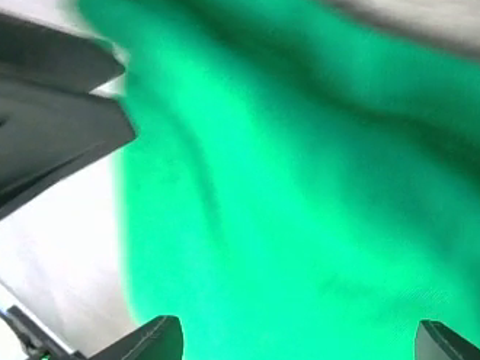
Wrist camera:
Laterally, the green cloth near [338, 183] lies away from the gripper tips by 1.3 cm to the right.
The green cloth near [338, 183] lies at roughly 18.0 cm from the camera.
